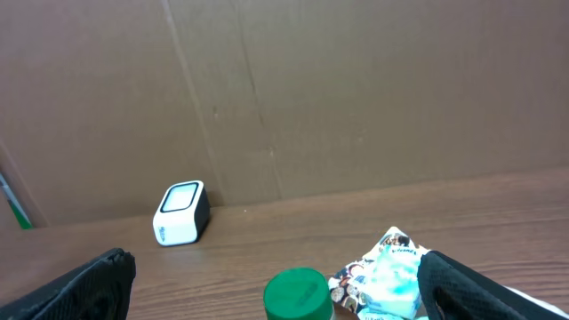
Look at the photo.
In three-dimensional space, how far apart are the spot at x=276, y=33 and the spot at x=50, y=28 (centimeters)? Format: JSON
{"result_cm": 52.1}
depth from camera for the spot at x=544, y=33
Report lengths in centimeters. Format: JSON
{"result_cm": 47.2}
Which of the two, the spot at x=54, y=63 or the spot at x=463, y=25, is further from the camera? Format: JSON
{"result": "spot at x=54, y=63"}
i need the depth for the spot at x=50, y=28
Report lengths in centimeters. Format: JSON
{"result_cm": 64.1}
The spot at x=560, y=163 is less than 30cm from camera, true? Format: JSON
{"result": false}
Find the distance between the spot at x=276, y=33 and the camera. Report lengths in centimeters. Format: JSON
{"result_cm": 55.2}
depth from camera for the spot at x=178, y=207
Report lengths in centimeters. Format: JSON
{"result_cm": 58.6}
